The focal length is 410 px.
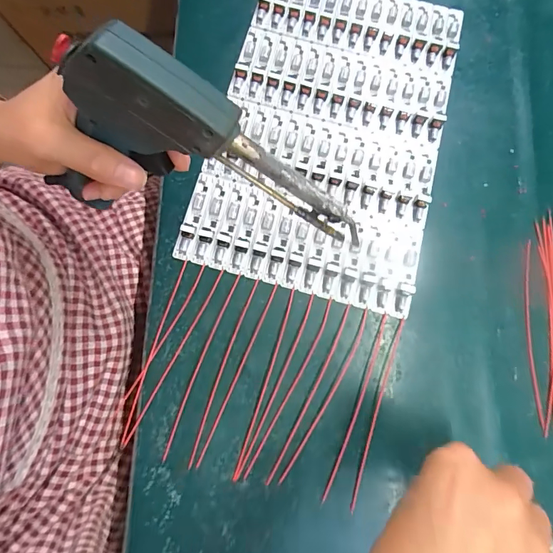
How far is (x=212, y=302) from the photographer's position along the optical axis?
13.02 inches

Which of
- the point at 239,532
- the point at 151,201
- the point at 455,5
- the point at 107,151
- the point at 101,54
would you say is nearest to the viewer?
the point at 101,54

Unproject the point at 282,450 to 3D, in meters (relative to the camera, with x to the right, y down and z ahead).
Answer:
(0.005, 0.122, 0.322)

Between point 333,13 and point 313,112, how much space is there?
0.340ft

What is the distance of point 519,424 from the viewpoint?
1.064ft

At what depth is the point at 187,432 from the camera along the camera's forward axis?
1.058 ft

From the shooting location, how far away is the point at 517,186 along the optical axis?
13.11 inches

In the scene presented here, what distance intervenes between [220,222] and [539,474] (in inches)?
12.09

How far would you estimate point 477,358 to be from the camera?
32.6 cm

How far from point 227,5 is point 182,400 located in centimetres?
56.9

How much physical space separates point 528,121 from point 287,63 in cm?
22.1

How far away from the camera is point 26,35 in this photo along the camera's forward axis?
0.928 meters

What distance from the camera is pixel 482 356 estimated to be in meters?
0.326

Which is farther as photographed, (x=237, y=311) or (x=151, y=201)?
(x=151, y=201)

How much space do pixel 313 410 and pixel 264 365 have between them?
5.0 cm

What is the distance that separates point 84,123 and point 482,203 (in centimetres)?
30.7

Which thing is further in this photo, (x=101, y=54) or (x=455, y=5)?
(x=455, y=5)

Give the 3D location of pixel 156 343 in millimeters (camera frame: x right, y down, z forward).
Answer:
(-91, 47, 325)

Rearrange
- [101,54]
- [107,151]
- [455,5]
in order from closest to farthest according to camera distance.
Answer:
[101,54] → [107,151] → [455,5]

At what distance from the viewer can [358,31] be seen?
0.342 m

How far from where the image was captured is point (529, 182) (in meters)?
0.333

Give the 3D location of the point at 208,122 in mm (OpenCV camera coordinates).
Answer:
(-36, -83, 205)

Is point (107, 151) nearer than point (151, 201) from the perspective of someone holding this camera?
Yes
